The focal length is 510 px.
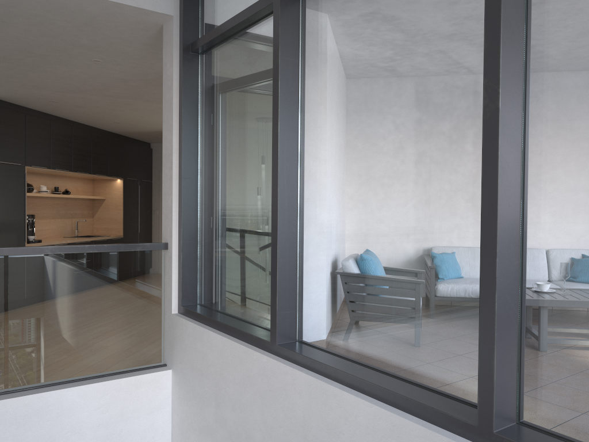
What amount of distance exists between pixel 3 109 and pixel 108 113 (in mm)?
1336

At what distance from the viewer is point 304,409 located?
2328 mm

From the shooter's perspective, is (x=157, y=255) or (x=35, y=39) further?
(x=35, y=39)

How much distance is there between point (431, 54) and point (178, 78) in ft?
7.15

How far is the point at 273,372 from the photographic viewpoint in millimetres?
2541

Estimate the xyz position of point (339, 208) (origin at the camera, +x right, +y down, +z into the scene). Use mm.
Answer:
(211, -58, 2383)

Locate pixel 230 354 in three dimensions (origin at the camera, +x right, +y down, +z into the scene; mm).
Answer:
(-366, 760, 2911)

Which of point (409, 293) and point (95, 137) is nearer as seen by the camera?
point (409, 293)

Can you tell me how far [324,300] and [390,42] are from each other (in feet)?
3.97

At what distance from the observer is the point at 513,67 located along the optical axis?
1604mm

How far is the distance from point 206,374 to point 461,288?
6.21 feet

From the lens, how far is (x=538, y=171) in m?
1.60

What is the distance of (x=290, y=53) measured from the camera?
260 cm

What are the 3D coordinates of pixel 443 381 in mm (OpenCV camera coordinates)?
(555, 596, 1897)

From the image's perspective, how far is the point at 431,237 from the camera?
1.94 metres

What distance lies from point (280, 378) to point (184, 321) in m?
1.18

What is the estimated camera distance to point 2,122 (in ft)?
21.0

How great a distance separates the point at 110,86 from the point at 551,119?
16.9ft

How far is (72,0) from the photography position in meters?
3.33

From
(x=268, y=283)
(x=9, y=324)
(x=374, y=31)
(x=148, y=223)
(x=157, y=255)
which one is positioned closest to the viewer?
(x=374, y=31)

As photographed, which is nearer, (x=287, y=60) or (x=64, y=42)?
(x=287, y=60)

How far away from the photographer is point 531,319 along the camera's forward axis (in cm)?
162

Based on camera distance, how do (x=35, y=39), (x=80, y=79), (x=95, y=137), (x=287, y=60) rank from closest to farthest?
(x=287, y=60) < (x=35, y=39) < (x=80, y=79) < (x=95, y=137)
